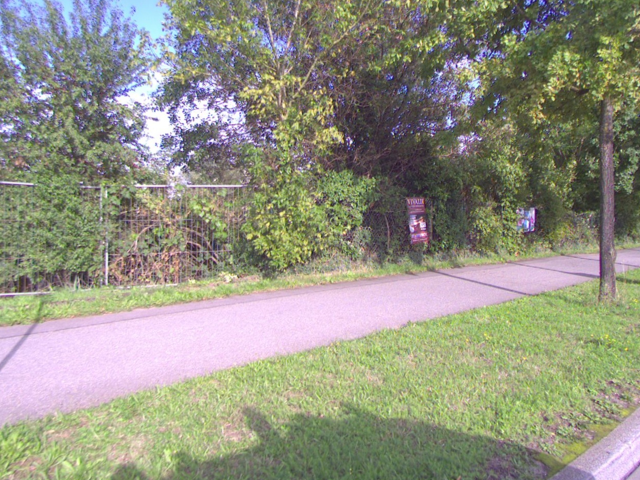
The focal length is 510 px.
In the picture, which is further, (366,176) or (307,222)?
(366,176)

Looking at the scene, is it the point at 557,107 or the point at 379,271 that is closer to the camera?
the point at 557,107

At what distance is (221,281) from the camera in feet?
29.0

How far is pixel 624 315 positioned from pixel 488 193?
367 inches

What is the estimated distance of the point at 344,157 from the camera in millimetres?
12538

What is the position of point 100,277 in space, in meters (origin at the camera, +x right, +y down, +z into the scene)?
(-3.90, 0.64, 8.98)

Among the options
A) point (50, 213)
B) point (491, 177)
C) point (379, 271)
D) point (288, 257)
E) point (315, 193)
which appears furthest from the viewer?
point (491, 177)

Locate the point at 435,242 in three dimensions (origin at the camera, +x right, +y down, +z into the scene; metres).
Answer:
(3.19, 0.05, 14.23)

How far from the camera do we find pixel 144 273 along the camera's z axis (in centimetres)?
953

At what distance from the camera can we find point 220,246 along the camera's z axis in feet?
33.6

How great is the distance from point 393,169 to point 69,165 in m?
9.59

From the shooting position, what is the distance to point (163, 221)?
984 cm

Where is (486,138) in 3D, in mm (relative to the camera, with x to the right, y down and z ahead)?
(4469, -2639, 13828)

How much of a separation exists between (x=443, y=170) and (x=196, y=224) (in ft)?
28.4

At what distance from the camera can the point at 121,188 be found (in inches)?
360

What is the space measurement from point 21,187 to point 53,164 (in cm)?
62

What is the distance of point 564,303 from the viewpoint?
8.55 meters

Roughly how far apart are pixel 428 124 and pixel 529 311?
626 cm

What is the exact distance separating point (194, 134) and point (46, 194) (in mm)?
3561

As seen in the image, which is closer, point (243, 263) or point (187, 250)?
point (243, 263)

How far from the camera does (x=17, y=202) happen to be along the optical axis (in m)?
8.27

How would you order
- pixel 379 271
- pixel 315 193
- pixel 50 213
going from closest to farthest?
pixel 50 213 < pixel 315 193 < pixel 379 271

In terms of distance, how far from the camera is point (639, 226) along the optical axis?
3049 cm
